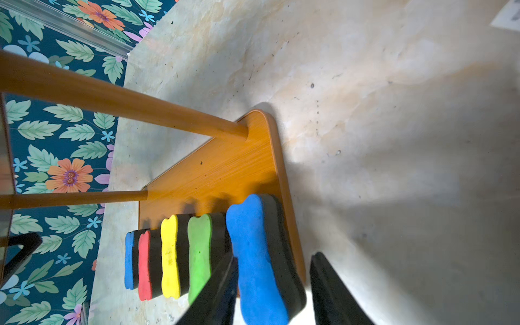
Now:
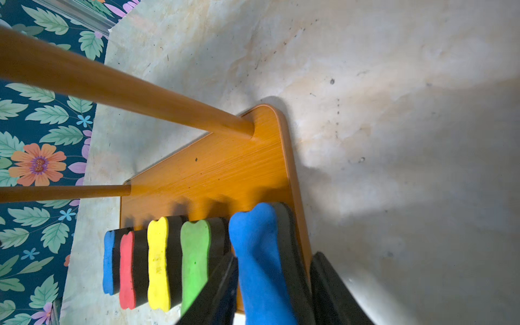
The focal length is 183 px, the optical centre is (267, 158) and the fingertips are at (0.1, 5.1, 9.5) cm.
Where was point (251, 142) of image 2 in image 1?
[246, 144]
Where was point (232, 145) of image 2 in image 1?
[230, 147]
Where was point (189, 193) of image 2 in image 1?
[196, 193]
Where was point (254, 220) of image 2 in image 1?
[246, 209]
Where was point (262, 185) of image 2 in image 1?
[255, 181]
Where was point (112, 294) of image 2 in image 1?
[132, 288]
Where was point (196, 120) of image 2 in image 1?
[195, 126]
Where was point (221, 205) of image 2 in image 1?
[223, 202]
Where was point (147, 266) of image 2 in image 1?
[161, 260]
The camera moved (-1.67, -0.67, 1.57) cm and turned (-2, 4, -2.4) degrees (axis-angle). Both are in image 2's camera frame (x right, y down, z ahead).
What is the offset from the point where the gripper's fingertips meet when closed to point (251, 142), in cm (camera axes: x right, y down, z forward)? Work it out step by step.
In image 1: (246, 144)
Lens distortion: small
Without the rotation = (246, 144) rotated by (2, -4, 2.4) degrees = (234, 136)
Shift in x = 234 - 251 = -17 px
Pixels from centre = 234 - 267 = -33 px
Depth = (focal length * move right - pixels from centre * move ahead) / shift = (183 * (-1.67) - (-33) * 1.57) / (-17) = (-305.61 - (-51.81)) / (-17) = -253.8 / (-17) = 14.9 cm
Right of the camera = (x - centre x) * depth / focal length = (251 - 267) * 14.9 / 183 = -1.3 cm
Down from the camera = (y - centre y) * depth / focal length = (142 - 158) * 14.9 / 183 = -1.3 cm
Offset = (right, down, depth) - fingertips = (-1.3, -1.3, 14.9) - (0.1, 5.1, 9.5) = (-1.4, -6.4, 5.4) cm
Between the fingers? no
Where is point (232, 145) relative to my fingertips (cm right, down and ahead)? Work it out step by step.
In image 1: (230, 147)
Lens distortion: small
Without the rotation = (230, 147) rotated by (2, -4, 2.4) degrees = (217, 138)
Shift in x = 217 - 232 = -15 px
Pixels from centre = 217 - 267 = -50 px
Depth = (focal length * move right - pixels from centre * move ahead) / shift = (183 * (-1.67) - (-50) * 1.57) / (-15) = (-305.61 - (-78.5)) / (-15) = -227.11 / (-15) = 15.1 cm
Right of the camera = (x - centre x) * depth / focal length = (232 - 267) * 15.1 / 183 = -2.9 cm
Down from the camera = (y - centre y) * depth / focal length = (145 - 158) * 15.1 / 183 = -1.1 cm
Offset = (right, down, depth) - fingertips = (-2.9, -1.1, 15.1) - (0.1, 5.1, 9.5) = (-3.0, -6.2, 5.6) cm
Between the fingers? no
